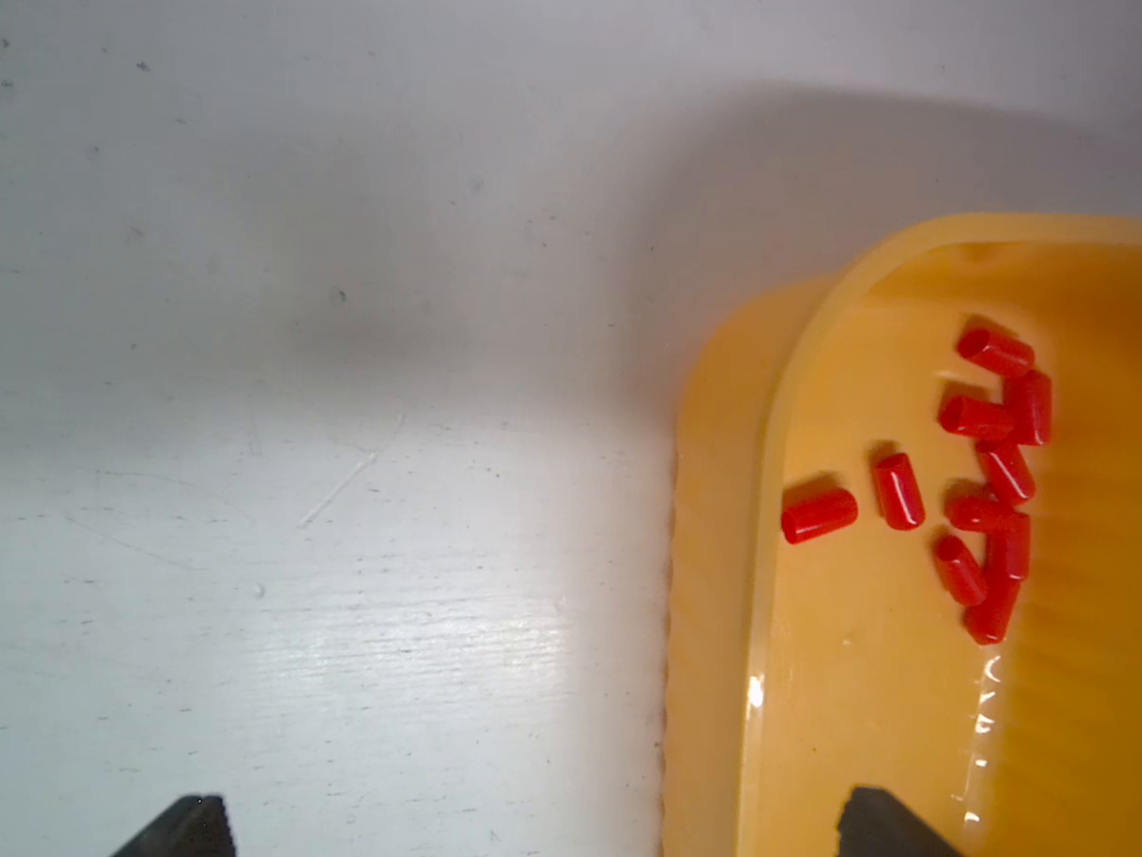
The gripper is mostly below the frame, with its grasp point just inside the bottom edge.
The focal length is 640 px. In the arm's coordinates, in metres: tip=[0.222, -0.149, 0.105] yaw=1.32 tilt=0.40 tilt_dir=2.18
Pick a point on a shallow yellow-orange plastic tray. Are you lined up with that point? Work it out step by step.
Shallow yellow-orange plastic tray: at (1052, 744)
Where the gripper would land: (455, 588)
Error right in the picture: about 0.209 m
Error up in the picture: about -0.066 m
Picture right, in the arm's axes = (cos(yaw), sin(yaw)) = (cos(1.32), sin(1.32)) = (0.248, 0.969)
Picture up, in the arm's axes = (-sin(yaw), cos(yaw)) = (-0.969, 0.248)
Move = error right * picture right + error up * picture up = 0.209 * (0.248, 0.969) + (-0.066) * (-0.969, 0.248) = (0.116, 0.186) m
New position = tip + move = (0.222, -0.149) + (0.116, 0.186) = (0.338, 0.037) m
Distance to move = sqrt(0.116^2 + 0.186^2) = 0.219 m
Lined up (within 0.02 m)? 0.219 >= 0.02, so no
